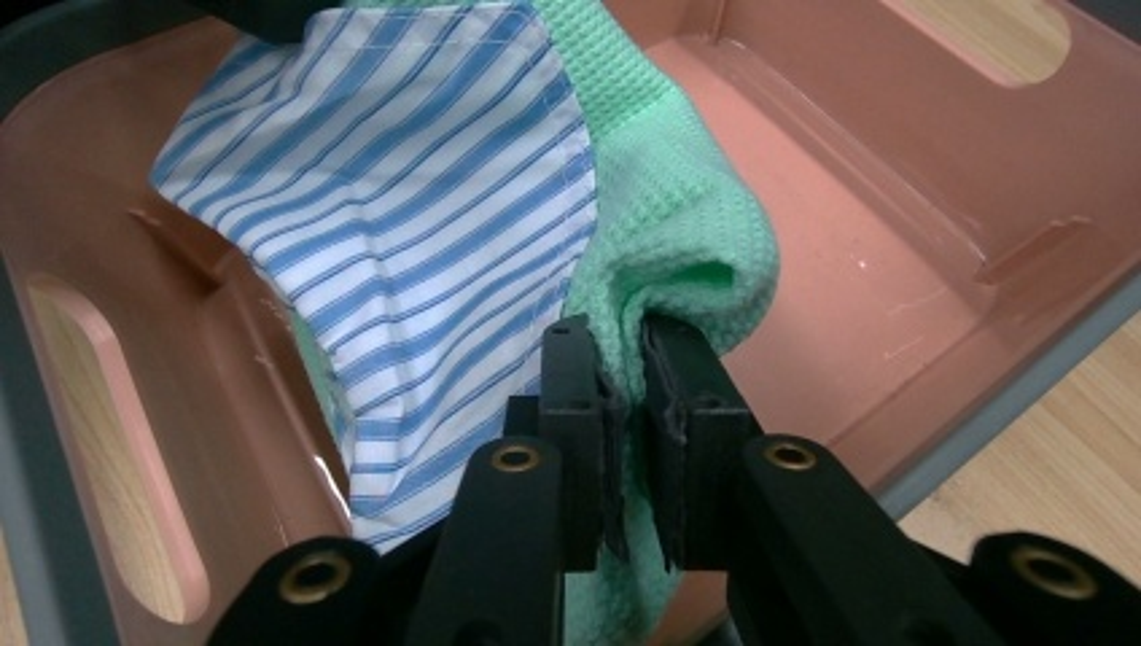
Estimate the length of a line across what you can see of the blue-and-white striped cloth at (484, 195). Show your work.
True size ≈ 6.6 cm
Edges: (296, 305), (587, 137)
Size in the image = √((587 - 296)² + (305 - 137)²) = 336 px
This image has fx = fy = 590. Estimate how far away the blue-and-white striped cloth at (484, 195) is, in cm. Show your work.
Distance = focal length · true size / size in the image = 590 · 6.6 / 336 = 11.6 cm
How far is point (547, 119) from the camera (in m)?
0.11
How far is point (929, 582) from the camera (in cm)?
5.0
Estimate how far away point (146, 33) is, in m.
0.15
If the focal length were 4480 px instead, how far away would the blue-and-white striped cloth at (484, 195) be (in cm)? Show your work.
Distance = focal length · true size / size in the image = 4480 · 6.6 / 336 = 88.0 cm
